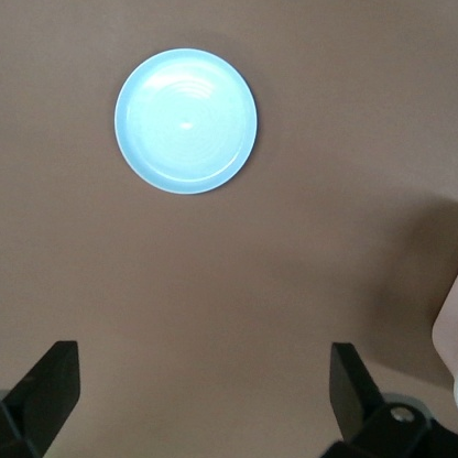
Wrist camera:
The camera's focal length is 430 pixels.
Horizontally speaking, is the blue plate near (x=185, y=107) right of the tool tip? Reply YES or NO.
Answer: NO
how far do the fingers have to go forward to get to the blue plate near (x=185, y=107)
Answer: 0.410 metres
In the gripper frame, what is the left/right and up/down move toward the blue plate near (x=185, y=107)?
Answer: 0.051 metres to the left, 0.155 metres up
